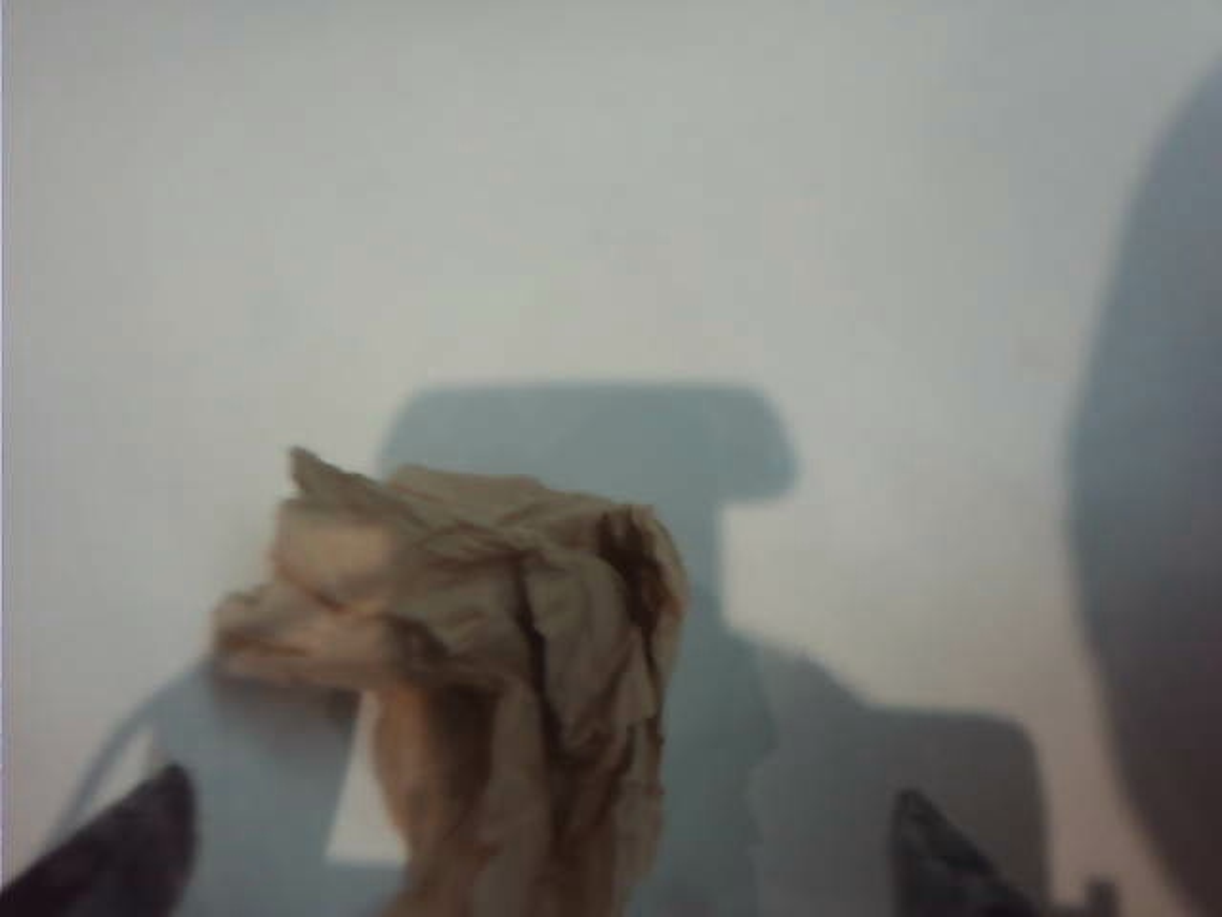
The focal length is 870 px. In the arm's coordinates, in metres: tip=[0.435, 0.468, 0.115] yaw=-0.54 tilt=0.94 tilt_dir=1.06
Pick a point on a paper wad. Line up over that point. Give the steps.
Paper wad: at (503, 610)
Going straight down, the gripper lands at: (576, 800)
Gap right in the image: about -0.011 m
Gap up in the image: about 0.026 m
Image right, in the arm's axes = (cos(yaw), sin(yaw)) = (cos(-0.54), sin(-0.54)) = (0.858, -0.514)
Image up, in the arm's axes = (-sin(yaw), cos(yaw)) = (0.514, 0.858)
Move = gap right * image right + gap up * image up = -0.011 * (0.858, -0.514) + 0.026 * (0.514, 0.858) = (0.004, 0.028) m
Target = tip + move = (0.435, 0.468) + (0.004, 0.028) = (0.439, 0.496) m
Length of the move = sqrt(0.004^2 + 0.028^2) = 0.028 m
Lined up to begin with (within 0.02 m)? 0.028 >= 0.02, so no
